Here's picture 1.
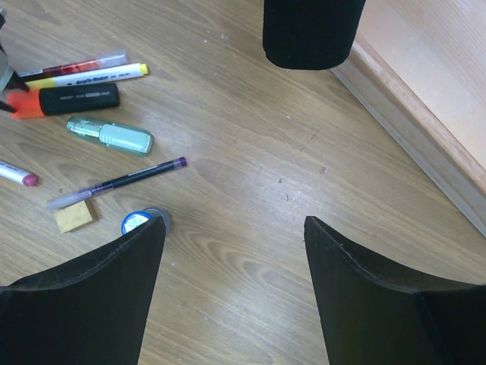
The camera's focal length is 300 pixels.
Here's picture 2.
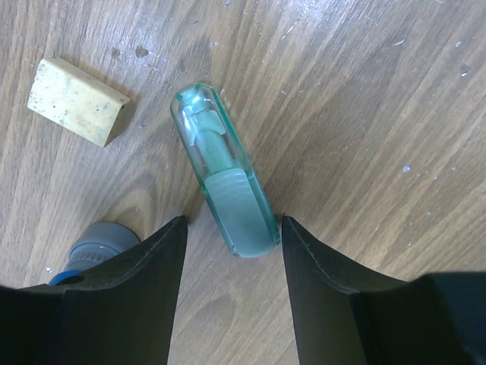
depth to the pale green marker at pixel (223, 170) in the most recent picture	125 millimeters
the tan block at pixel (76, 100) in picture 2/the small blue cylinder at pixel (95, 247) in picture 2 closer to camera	The tan block
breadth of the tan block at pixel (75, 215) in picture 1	22 millimeters
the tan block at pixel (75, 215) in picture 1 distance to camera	289 millimeters
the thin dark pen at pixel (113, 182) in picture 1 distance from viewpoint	298 millimeters
